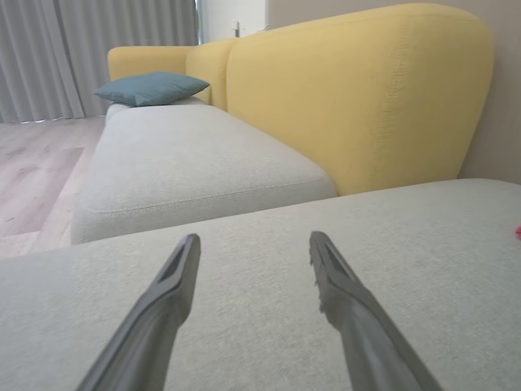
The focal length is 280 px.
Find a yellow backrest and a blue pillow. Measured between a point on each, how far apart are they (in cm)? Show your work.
Yellow backrest: pixel (360, 84), depth ~ 57.6 cm
Blue pillow: pixel (153, 89), depth ~ 143.3 cm
Gap in the image plane ~ 84.1 cm
Depth gap = 143.3 - 57.6 = 85.7 cm
Distance = sqrt(gap in the image plane**2 + depth gap**2) = sqrt(84.1**2 + 85.7**2) = 120.1 cm
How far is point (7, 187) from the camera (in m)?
1.401
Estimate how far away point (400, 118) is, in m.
0.548
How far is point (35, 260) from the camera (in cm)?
30.8
